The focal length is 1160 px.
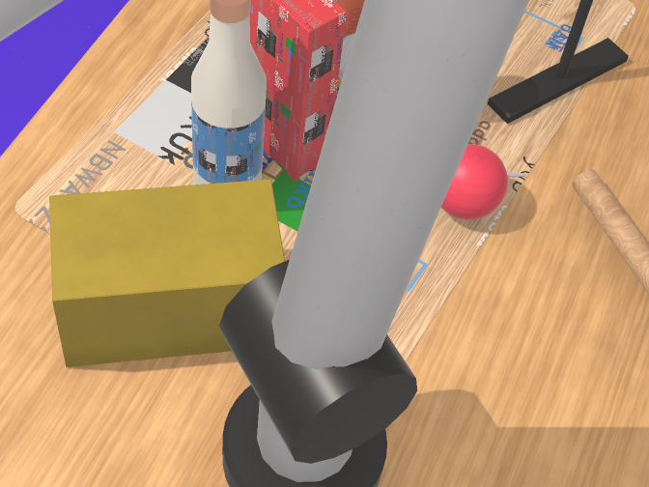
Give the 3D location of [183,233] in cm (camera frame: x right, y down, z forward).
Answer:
(-10.7, -0.8, 87.7)

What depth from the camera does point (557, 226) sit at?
1036mm

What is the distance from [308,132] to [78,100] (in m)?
0.234

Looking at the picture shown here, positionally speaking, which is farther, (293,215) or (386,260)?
(293,215)

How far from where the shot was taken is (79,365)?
2.998ft

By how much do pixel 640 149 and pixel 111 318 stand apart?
536 mm

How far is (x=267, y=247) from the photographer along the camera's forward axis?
0.876 m

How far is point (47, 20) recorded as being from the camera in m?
2.280

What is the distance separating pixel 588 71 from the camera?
113.5 centimetres

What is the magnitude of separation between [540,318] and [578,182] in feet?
0.472

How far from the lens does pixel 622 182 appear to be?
1072 mm

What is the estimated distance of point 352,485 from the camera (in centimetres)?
83.7

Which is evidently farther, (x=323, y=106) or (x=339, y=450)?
(x=323, y=106)

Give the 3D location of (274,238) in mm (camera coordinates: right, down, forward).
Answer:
(-38, -4, 882)

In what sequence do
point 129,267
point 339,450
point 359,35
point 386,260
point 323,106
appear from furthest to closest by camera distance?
point 323,106
point 129,267
point 339,450
point 386,260
point 359,35

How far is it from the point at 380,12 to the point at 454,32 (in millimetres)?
36

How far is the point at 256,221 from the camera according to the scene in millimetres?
889
